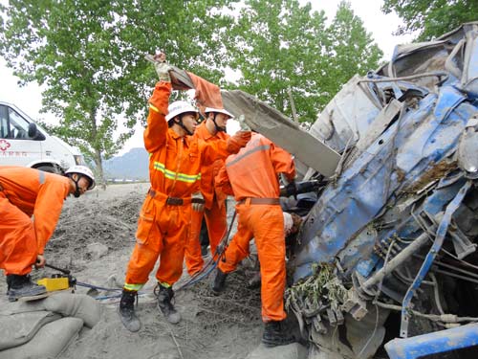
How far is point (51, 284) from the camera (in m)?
3.30
